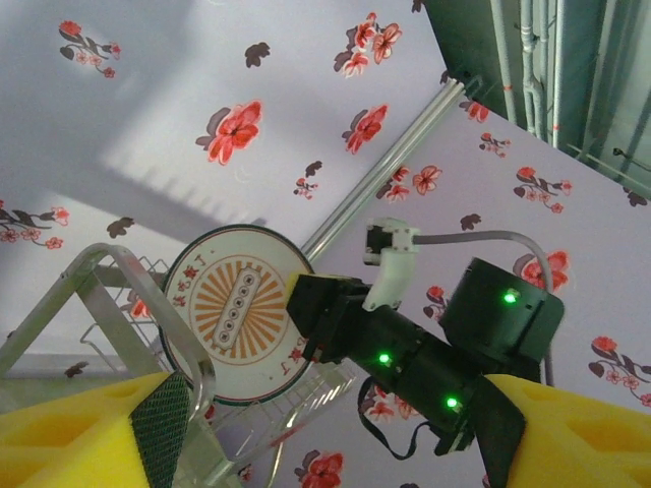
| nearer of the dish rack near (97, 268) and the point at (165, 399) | point at (165, 399) |
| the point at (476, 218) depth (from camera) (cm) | 81 |
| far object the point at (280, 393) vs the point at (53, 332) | point at (53, 332) |
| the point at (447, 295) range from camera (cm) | 80 |
